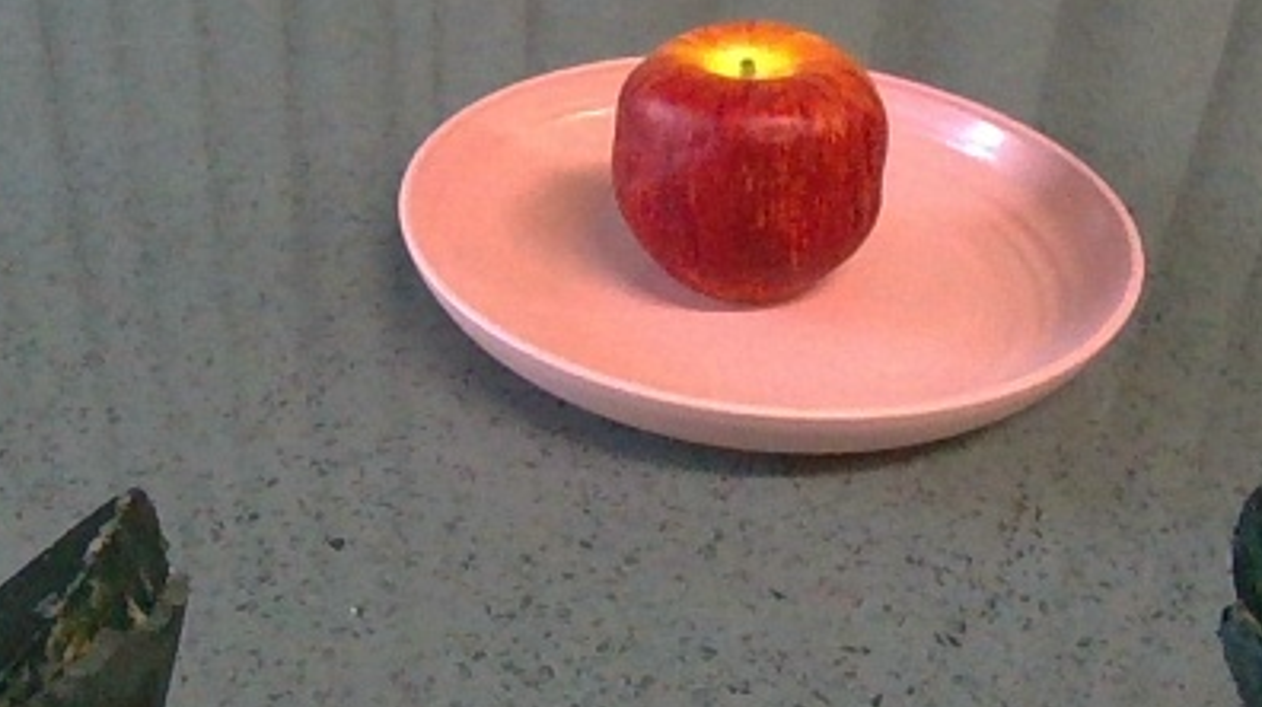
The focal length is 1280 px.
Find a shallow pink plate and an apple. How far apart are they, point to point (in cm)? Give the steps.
Shallow pink plate: pixel (992, 285), depth ~ 34.9 cm
Apple: pixel (750, 128), depth ~ 30.2 cm
Difference across the image ~ 8.3 cm
Depth difference = 34.9 - 30.2 = 4.7 cm
Straight-line distance = sqrt(difference across the image**2 + depth difference**2) = sqrt(8.3**2 + 4.7**2) = 9.5 cm
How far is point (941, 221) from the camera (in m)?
0.378
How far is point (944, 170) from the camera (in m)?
0.395
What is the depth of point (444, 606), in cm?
25.0
